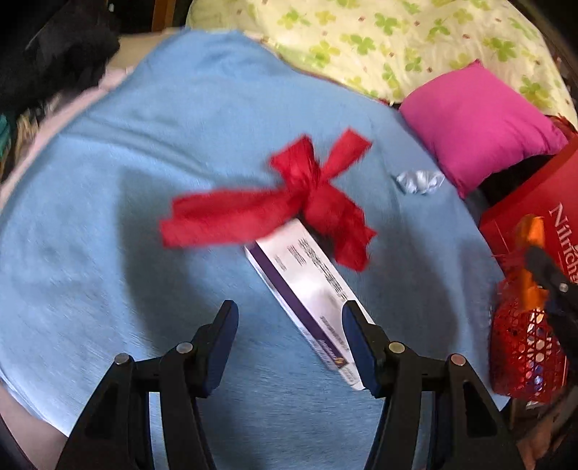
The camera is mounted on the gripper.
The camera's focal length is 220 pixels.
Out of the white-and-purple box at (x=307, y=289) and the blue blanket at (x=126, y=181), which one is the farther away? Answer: blue blanket
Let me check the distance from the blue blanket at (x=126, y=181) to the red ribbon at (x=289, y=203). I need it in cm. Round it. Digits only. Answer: 15
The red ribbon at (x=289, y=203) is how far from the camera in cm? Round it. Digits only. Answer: 15
